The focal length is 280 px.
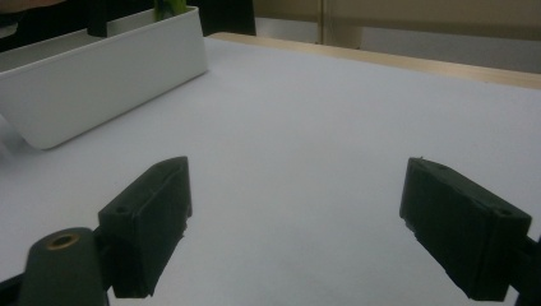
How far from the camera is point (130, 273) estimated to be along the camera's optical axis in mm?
66

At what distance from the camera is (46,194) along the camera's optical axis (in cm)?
26.6

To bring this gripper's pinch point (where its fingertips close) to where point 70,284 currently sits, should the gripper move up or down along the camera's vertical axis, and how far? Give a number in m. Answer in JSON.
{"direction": "down", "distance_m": 0.016}

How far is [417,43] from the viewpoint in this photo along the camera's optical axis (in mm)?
1739

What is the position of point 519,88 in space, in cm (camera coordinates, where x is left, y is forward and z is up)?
(-28.6, 31.6, 7.4)

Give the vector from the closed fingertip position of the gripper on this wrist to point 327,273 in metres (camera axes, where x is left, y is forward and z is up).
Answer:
(-0.028, 0.065, -0.071)

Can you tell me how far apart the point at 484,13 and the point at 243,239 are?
1656 millimetres

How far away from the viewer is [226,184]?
0.250m

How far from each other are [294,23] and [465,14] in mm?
991

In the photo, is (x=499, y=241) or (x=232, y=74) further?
(x=232, y=74)

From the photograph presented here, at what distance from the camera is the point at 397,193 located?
221 mm

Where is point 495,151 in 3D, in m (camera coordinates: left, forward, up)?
(-0.200, 0.243, 0.001)

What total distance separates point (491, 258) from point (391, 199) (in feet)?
0.517

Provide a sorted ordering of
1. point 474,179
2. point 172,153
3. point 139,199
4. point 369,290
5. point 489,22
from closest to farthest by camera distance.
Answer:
point 139,199 < point 369,290 < point 474,179 < point 172,153 < point 489,22

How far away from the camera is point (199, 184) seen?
0.254 meters

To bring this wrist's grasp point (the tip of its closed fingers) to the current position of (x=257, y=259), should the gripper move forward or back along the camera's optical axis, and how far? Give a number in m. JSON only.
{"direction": "forward", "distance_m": 0.078}

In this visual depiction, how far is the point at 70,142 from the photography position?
33.4 centimetres

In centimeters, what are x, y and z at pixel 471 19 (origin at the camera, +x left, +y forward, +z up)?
(-97.5, 133.3, 64.5)

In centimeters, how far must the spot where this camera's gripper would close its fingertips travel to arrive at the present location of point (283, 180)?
13.5

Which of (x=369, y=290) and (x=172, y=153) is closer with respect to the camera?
(x=369, y=290)

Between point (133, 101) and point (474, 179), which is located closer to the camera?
point (474, 179)

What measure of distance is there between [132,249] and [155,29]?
36.7 cm

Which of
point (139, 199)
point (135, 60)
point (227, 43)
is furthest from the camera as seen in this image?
point (227, 43)

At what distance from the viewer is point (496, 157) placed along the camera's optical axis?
0.781 ft

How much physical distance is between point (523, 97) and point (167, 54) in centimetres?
43.5

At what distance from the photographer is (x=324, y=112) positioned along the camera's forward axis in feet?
1.062

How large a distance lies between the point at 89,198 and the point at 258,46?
388mm
